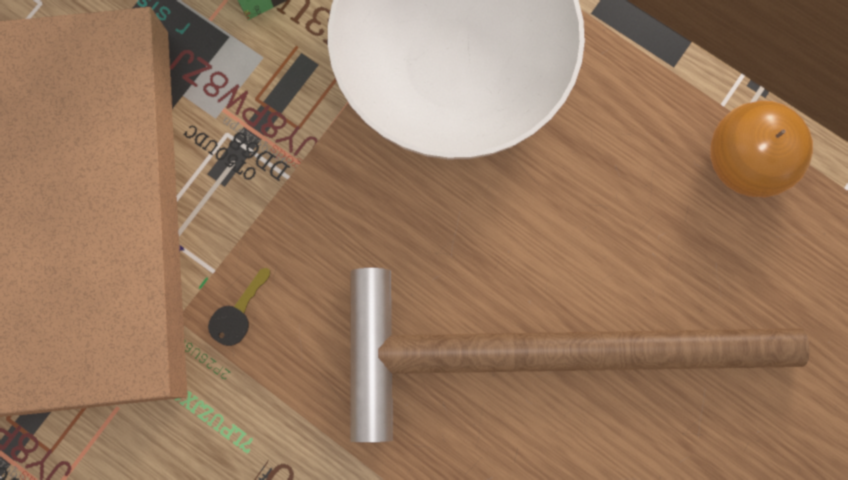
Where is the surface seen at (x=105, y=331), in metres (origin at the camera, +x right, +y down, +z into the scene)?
(-0.198, 0.057, 0.568)

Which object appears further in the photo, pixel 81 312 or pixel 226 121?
pixel 226 121

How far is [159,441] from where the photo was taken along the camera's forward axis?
598mm

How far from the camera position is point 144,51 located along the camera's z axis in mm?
602

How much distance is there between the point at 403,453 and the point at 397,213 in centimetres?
16.0

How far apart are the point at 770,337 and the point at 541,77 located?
22.7 centimetres

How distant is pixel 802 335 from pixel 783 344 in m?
0.01

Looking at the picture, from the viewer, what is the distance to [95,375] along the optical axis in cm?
56.3

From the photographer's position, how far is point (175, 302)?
596 millimetres

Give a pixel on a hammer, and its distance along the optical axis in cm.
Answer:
(528,352), 58.2 cm

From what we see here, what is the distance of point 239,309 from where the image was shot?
610mm

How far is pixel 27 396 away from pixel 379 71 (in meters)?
0.31

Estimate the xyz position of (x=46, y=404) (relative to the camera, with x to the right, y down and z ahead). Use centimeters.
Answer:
(-23.1, 10.1, 56.0)

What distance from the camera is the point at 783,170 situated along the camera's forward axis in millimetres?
576

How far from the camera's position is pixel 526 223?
0.62 metres

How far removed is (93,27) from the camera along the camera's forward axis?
605 millimetres

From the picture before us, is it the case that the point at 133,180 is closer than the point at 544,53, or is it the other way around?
the point at 133,180
